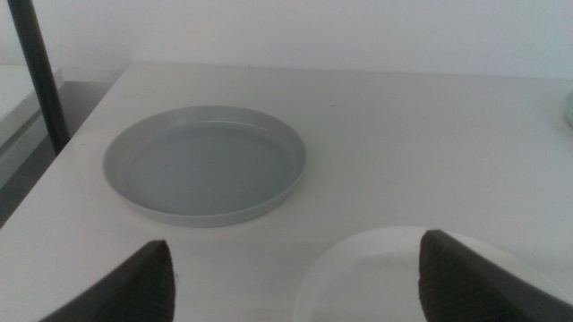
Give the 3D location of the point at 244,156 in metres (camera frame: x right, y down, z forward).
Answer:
(-0.044, -0.005, 0.431)

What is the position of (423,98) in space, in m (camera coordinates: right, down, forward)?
(0.198, -0.090, 0.585)

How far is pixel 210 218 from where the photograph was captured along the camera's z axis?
333 millimetres

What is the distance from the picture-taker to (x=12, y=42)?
0.587 meters

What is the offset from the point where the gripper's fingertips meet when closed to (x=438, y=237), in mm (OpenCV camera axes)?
(37, -11, -10)

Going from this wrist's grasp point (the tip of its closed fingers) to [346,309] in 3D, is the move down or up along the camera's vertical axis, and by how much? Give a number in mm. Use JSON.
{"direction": "down", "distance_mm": 71}

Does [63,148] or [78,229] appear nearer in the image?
[78,229]

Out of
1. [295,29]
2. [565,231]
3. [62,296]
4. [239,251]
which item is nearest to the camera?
[62,296]

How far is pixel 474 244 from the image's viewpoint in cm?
32.7

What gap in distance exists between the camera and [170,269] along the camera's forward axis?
0.117 m

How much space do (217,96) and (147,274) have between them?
0.470m

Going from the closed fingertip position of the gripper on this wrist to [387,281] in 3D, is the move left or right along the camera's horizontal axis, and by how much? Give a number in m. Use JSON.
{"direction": "right", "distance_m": 0.071}

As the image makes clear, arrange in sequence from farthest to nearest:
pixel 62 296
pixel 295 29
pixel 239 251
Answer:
pixel 295 29, pixel 239 251, pixel 62 296

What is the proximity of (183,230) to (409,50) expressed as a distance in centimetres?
43.3

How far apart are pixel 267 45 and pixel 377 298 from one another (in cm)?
42.3

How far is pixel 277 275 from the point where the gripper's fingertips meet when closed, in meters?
0.191

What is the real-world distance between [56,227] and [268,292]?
7.22 inches

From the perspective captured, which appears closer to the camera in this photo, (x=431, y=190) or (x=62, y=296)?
(x=62, y=296)

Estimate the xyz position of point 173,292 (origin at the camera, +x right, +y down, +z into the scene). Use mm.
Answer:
(-33, 38, 117)

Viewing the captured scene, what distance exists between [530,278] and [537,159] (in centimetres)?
20.5

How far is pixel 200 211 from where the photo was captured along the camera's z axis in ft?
1.168

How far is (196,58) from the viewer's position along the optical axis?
2.017ft

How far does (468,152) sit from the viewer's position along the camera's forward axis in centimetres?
46.5

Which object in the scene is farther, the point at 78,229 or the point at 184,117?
the point at 184,117

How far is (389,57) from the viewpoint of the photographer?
0.603 metres

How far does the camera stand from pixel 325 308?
0.920ft

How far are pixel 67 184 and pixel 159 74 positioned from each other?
0.894 feet
